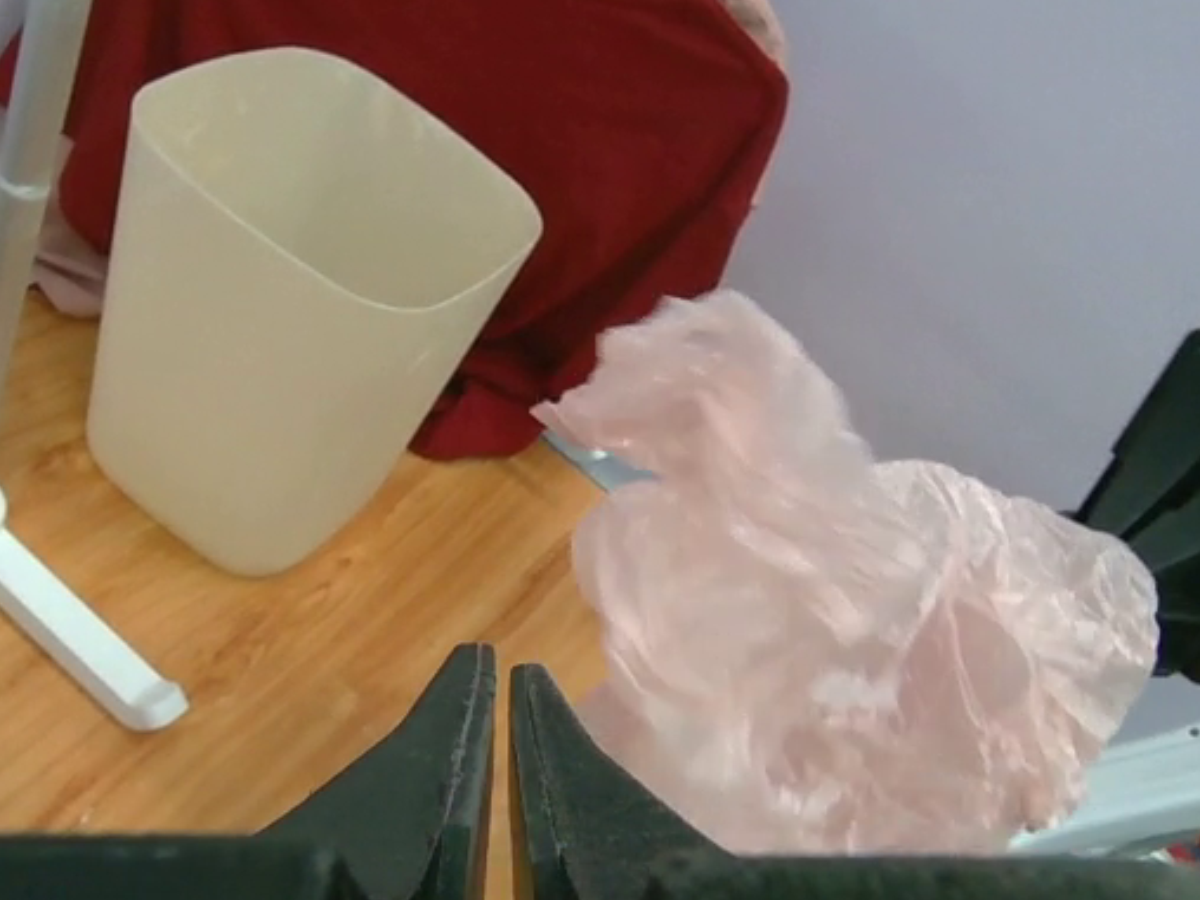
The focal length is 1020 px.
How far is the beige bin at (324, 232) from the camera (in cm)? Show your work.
Real size ≈ 31.4 cm
Opposite edges: (130, 496), (388, 86)
Size in pixels = √((388 - 130)² + (496 - 86)²) = 484 px
Depth = focal length · real size / size in pixels = 1020 · 31.4 / 484 = 66.2 cm
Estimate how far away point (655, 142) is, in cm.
67.1
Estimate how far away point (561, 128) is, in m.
0.667
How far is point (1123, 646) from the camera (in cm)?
24.0
